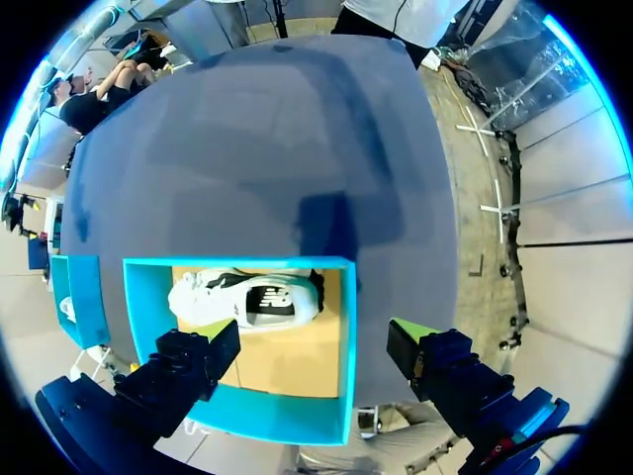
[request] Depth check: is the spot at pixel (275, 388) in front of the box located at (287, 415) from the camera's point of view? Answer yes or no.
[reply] No.
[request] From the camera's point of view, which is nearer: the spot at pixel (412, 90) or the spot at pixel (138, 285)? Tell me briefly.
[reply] The spot at pixel (138, 285) is in front.
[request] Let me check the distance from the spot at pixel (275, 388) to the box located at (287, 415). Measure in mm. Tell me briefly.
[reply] It comes to 73 millimetres.
